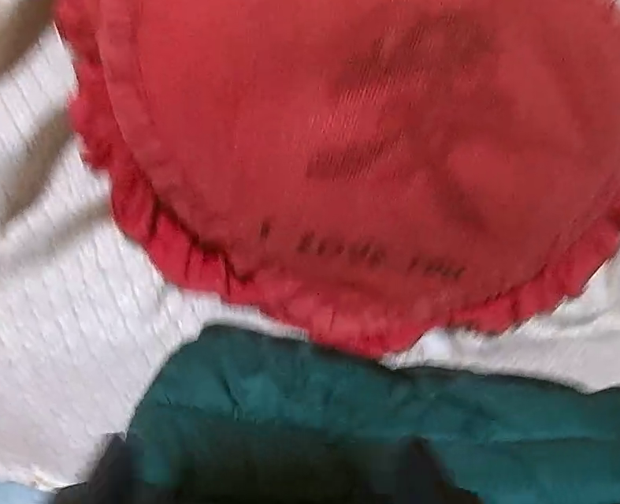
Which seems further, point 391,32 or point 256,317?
point 256,317

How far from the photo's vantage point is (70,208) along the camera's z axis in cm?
28.9

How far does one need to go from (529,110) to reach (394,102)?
0.091m

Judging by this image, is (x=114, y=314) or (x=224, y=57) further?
(x=114, y=314)

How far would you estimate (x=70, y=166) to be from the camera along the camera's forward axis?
0.316 metres

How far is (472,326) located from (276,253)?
6.36 inches

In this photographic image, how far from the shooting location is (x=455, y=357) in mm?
330

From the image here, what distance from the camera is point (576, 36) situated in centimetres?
25.8

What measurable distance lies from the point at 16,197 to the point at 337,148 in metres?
0.218

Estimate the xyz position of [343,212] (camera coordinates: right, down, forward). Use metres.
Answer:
(0.019, -0.022, 0.271)

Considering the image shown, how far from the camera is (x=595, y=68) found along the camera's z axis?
0.888ft

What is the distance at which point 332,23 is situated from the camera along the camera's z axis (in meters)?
0.234

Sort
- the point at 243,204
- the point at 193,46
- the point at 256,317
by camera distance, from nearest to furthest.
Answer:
the point at 193,46, the point at 243,204, the point at 256,317

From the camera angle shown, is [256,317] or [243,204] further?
[256,317]

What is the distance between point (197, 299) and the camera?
0.308 m

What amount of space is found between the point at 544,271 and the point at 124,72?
332 mm

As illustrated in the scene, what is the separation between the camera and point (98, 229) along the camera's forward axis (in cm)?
30.6

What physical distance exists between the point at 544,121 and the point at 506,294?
0.137m

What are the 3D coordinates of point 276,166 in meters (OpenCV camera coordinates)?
(-0.017, -0.046, 0.258)

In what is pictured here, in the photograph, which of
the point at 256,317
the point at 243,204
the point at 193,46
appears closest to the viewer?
the point at 193,46

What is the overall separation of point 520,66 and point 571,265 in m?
0.183

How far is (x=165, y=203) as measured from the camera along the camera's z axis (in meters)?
0.279

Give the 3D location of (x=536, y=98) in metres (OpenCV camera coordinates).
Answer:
(0.141, -0.099, 0.269)
